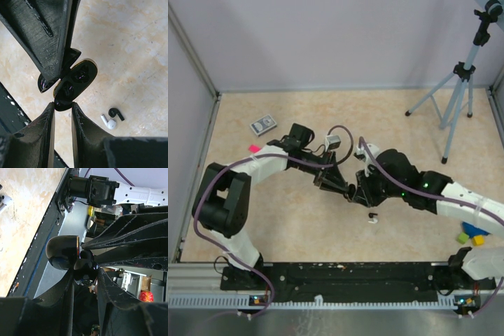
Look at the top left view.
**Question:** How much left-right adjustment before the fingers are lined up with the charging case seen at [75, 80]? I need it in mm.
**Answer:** 11mm right

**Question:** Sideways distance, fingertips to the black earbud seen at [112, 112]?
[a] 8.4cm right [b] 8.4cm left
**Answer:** [a]

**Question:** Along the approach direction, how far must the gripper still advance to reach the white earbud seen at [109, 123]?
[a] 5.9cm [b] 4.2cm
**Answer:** [b]

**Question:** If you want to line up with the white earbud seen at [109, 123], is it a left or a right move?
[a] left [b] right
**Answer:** [b]

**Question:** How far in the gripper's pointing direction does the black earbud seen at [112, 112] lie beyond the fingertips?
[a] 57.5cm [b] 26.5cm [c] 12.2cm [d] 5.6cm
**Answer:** [d]

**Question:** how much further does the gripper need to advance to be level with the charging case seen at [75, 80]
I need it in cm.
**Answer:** 1.6cm

